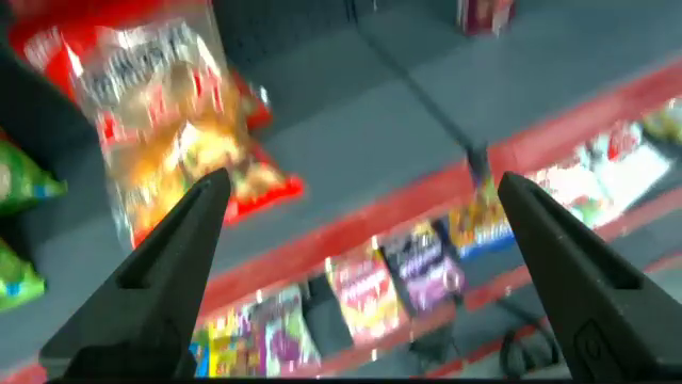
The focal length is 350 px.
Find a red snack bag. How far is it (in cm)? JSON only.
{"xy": [358, 277], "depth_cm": 67.8}
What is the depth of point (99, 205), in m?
0.405
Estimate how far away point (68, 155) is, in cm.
47.2
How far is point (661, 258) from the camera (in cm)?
97.7
